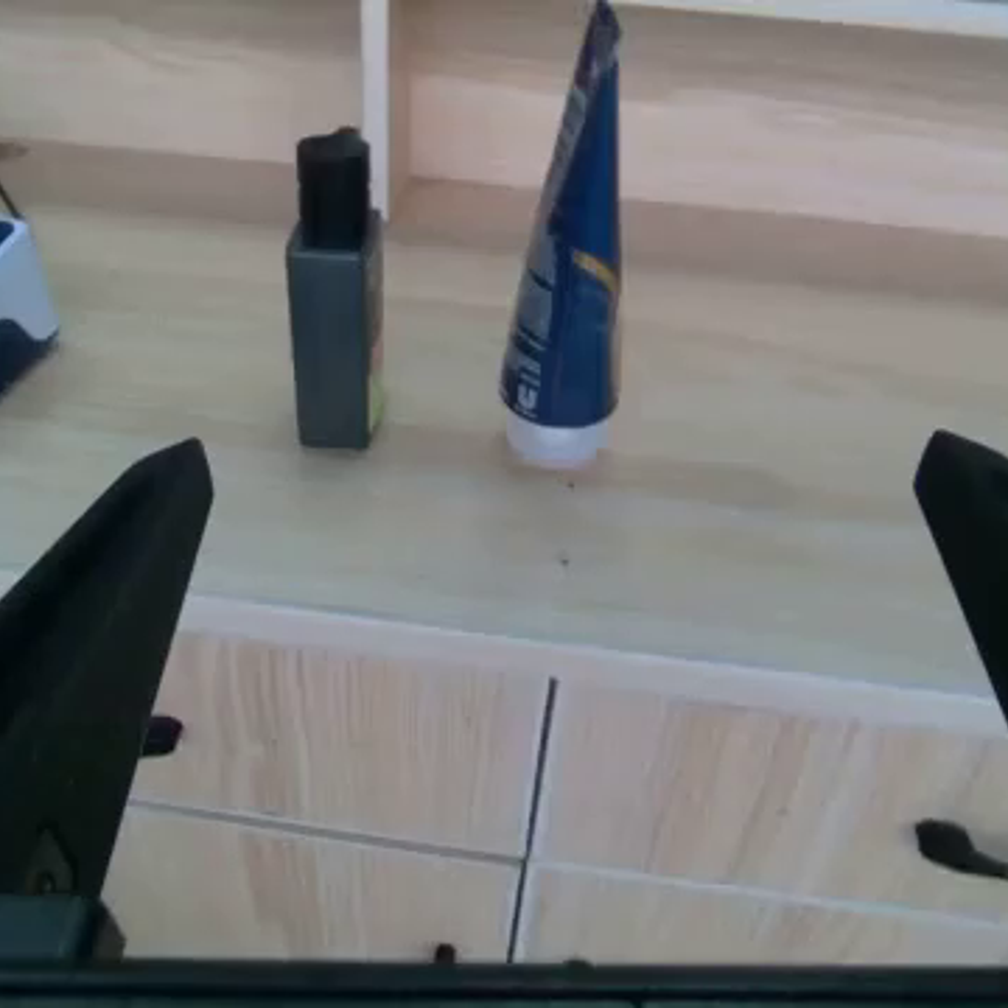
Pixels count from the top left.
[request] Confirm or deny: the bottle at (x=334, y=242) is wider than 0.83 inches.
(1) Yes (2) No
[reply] 1
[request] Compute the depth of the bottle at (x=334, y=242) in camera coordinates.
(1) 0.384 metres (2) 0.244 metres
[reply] 1
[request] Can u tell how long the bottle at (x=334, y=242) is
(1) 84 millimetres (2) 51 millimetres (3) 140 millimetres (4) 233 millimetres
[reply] 3
